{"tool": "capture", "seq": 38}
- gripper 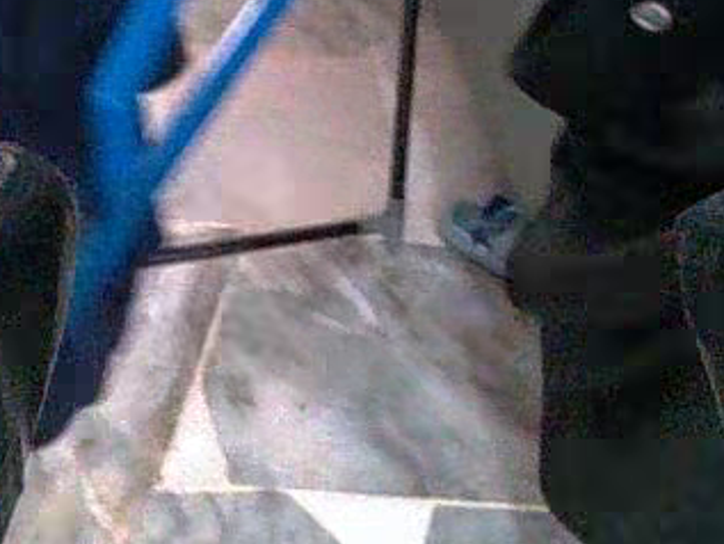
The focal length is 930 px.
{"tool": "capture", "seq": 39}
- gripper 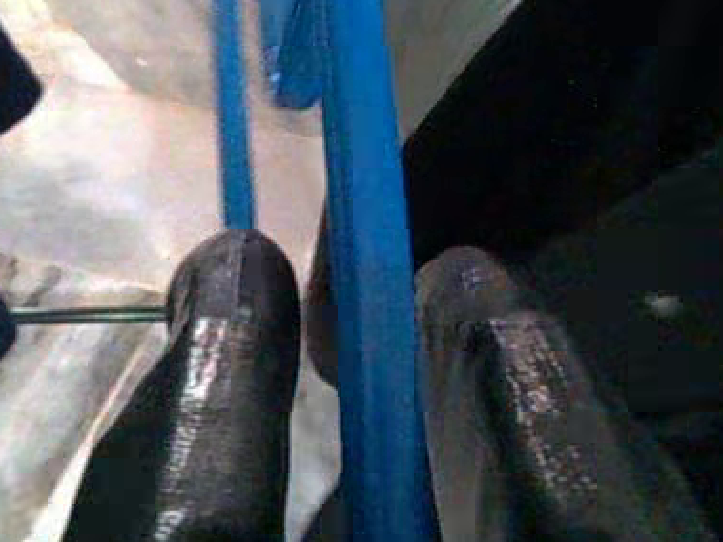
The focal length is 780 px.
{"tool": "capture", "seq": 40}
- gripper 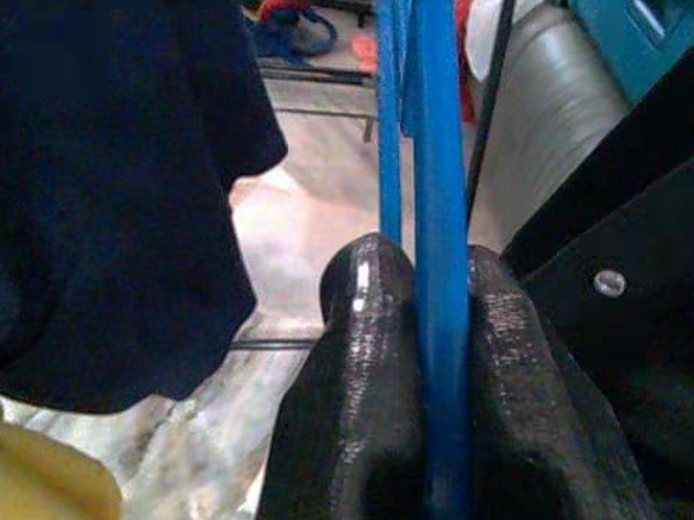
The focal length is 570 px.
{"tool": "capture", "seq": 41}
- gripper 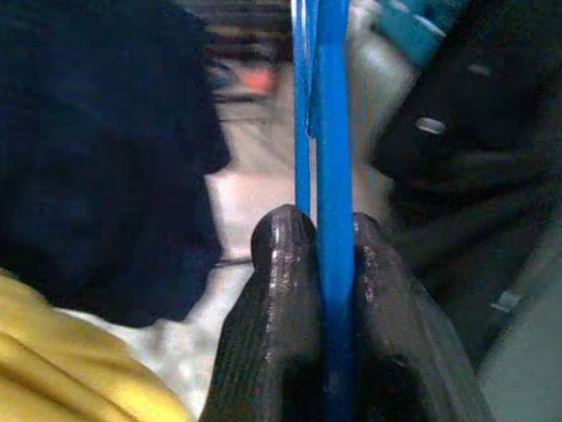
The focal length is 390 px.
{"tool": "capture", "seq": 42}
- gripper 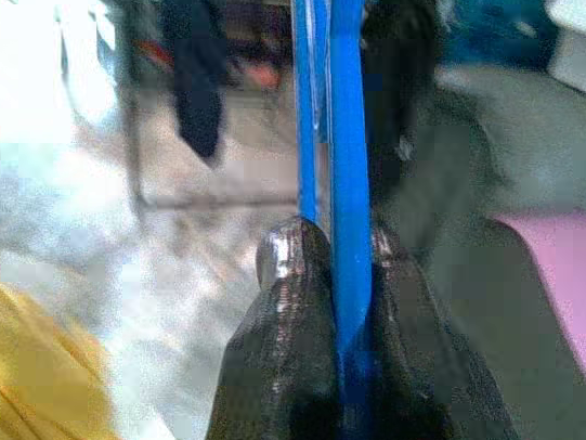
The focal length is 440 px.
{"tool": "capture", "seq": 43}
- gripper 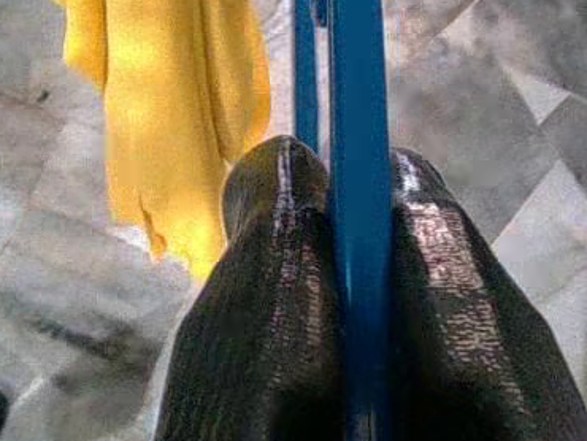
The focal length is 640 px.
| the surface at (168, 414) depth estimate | 5.9 centimeters. |
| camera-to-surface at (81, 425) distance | 81.4 centimeters. |
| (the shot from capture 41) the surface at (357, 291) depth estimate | 6.6 centimeters. |
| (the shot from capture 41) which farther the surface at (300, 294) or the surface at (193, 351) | The surface at (193, 351). |
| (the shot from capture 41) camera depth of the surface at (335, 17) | 7.6 centimeters. |
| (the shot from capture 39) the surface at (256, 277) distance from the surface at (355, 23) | 4.1 centimeters. |
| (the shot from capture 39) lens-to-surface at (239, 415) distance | 6.7 centimeters. |
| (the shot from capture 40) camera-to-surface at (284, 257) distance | 103.3 centimeters. |
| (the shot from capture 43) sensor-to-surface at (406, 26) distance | 115.1 centimeters. |
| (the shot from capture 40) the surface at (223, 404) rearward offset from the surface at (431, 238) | 78.7 centimeters. |
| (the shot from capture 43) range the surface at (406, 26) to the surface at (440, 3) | 9.4 centimeters. |
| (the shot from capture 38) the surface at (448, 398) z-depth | 96.5 centimeters. |
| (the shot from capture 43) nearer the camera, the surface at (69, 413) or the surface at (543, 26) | The surface at (69, 413). |
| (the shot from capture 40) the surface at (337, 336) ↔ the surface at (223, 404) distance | 83.4 centimeters. |
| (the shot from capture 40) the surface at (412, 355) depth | 6.6 centimeters. |
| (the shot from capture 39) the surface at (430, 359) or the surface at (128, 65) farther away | The surface at (128, 65). |
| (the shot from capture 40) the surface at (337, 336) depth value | 6.8 centimeters. |
